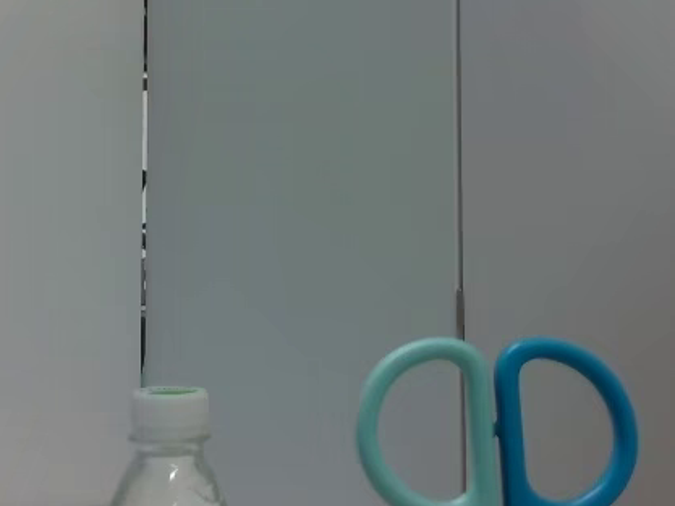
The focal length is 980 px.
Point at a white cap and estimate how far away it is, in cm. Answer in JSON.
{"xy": [167, 413], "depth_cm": 38.9}
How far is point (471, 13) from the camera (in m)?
0.608
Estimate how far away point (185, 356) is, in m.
0.860
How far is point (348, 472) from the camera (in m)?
0.684
